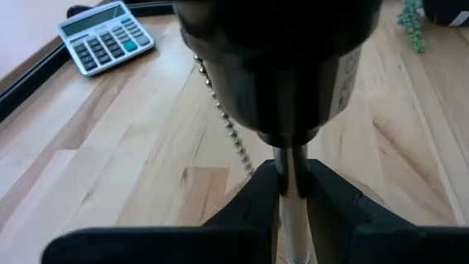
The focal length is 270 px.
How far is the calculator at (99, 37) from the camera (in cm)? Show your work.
Physical size ≈ 12.1 cm
Edges: (70, 53), (136, 19)
Size in pixels = √((136 - 70)² + (53 - 19)²) = 74 px
Depth = focal length · physical size / size in pixels = 270 · 12.1 / 74 = 44.1 cm
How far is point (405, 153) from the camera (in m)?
0.25
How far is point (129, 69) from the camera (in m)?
0.41
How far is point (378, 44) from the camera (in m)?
0.37
